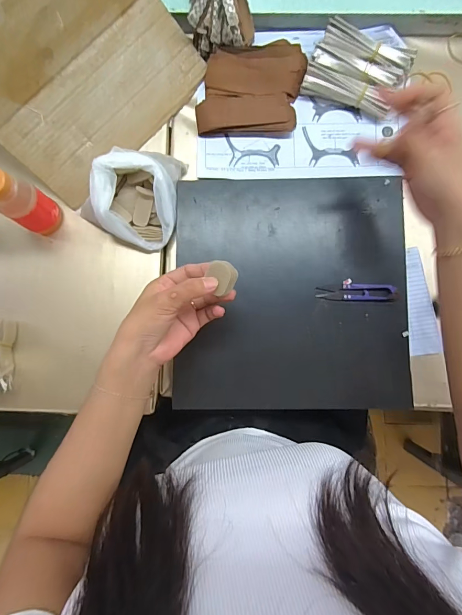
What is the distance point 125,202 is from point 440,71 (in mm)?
479

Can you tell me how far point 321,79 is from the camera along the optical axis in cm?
45.7

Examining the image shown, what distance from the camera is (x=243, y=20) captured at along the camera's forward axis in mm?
459

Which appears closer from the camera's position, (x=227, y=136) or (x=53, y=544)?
(x=53, y=544)

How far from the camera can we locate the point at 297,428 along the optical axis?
18.41 inches

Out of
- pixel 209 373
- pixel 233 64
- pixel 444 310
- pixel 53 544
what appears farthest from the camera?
pixel 233 64

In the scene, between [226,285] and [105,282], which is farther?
[105,282]

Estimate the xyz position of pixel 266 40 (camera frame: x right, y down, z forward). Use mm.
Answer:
(48, -363, 461)

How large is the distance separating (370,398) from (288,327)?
132 mm

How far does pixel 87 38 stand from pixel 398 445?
4.234ft

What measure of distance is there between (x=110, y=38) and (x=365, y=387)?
1.796 feet

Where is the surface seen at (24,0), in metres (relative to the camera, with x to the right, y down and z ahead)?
(-0.231, -0.344, 0.381)

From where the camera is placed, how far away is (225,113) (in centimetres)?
47.3

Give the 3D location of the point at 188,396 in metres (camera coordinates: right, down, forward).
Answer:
(-0.053, 0.111, 0.427)

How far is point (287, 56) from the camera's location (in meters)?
0.46

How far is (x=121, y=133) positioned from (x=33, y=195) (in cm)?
15.0

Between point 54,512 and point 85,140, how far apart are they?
0.44 metres

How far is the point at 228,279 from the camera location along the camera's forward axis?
1.100 ft

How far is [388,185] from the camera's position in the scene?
0.45m

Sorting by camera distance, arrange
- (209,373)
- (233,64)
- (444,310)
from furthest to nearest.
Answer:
(233,64) > (209,373) > (444,310)

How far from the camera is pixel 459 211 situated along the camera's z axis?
32.1 centimetres

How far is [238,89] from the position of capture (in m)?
0.48

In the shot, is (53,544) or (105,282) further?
(105,282)
